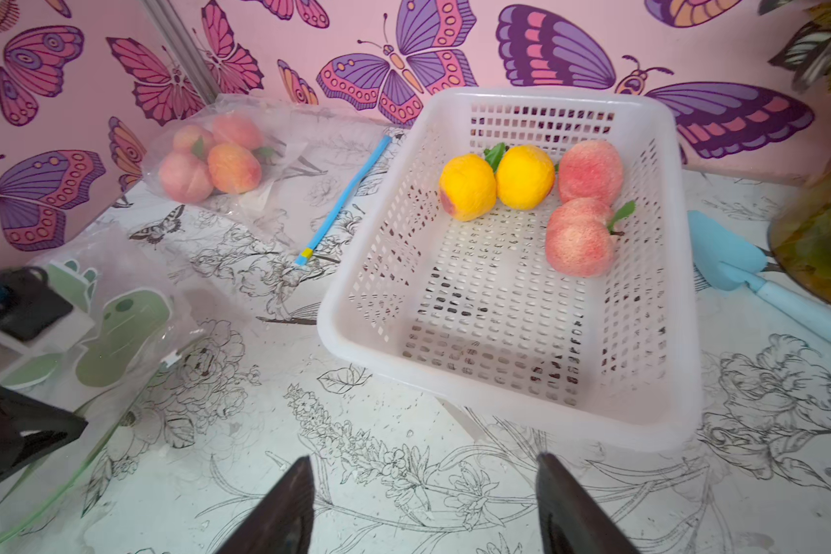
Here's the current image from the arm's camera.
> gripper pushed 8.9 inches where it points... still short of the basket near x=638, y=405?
nope
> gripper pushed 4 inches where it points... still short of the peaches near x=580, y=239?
yep
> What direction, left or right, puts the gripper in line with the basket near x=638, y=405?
right
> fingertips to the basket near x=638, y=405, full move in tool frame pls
right: 5.8 inches, down: 3.3 inches, forward: 4.3 inches
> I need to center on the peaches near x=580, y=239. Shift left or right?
right
